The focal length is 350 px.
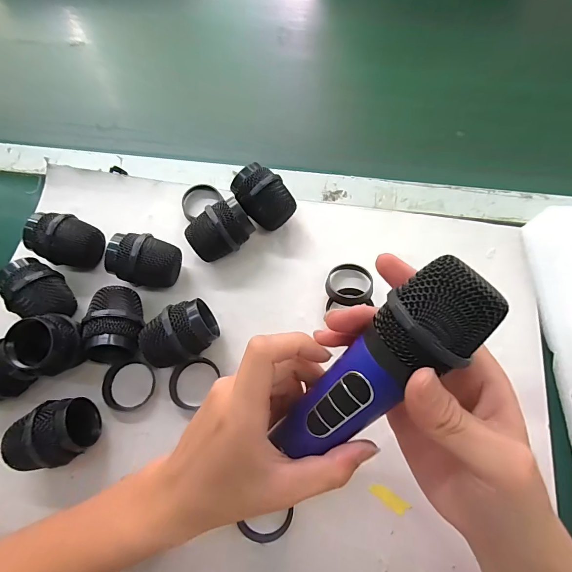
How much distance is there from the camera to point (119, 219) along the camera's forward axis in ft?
1.207

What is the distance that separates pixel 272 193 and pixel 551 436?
310mm

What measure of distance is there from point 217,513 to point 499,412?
0.162 metres

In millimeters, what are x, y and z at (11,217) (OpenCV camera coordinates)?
(-293, -73, 375)

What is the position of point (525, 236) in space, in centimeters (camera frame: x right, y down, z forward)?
(23.2, -4.8, 34.1)

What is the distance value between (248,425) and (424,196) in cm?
30.2

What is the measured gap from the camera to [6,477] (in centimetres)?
28.7

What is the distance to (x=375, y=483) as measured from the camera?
27.7 centimetres

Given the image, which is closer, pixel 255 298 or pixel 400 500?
pixel 400 500

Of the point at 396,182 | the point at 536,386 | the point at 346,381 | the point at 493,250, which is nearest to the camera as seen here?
the point at 346,381

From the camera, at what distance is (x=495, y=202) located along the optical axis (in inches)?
14.39

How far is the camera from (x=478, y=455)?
156 mm

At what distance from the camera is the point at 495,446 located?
15.4 cm

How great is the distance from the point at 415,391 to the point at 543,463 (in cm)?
21.4

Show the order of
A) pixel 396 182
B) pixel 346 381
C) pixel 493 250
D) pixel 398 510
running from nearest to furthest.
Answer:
pixel 346 381 → pixel 398 510 → pixel 493 250 → pixel 396 182

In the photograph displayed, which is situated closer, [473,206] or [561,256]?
[561,256]

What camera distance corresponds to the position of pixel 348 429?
0.192 metres

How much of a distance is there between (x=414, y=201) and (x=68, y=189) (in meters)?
0.369

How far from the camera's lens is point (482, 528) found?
18.0 cm

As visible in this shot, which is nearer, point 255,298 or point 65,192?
point 255,298

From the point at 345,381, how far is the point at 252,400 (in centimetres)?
5.0

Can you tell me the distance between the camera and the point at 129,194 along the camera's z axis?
1.238ft

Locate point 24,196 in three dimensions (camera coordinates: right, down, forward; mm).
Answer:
(-287, -98, 386)
